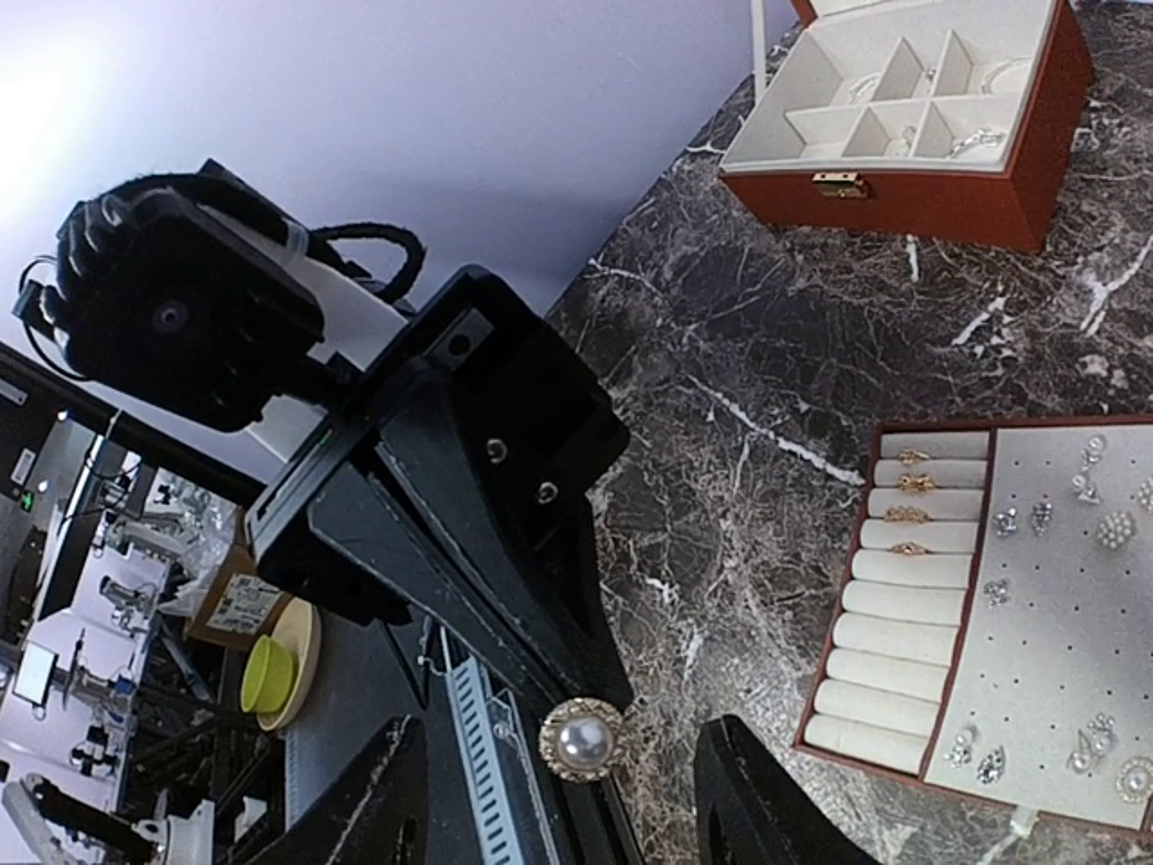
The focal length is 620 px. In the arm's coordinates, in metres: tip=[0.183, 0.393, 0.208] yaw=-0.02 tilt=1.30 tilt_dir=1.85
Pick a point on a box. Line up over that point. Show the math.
Box: at (923, 118)
Spot straight below the gripper: (574, 749)
Gap right in the image ≈ 0.159 m
Gap up in the image ≈ 0.320 m
Image right, in the arm's axes = (cos(yaw), sin(yaw)) = (cos(-0.02), sin(-0.02)) = (1.000, -0.020)
Image up, in the arm's axes = (-sin(yaw), cos(yaw)) = (0.020, 1.000)
Move = gap right * image right + gap up * image up = 0.159 * (1.000, -0.020) + 0.320 * (0.020, 1.000) = (0.165, 0.317) m
Goal = tip + move = (0.183, 0.393) + (0.165, 0.317) = (0.348, 0.710) m
Length of the move = sqrt(0.165^2 + 0.317^2) = 0.357 m
Lined up to begin with (within 0.02 m)? 0.357 >= 0.02, so no
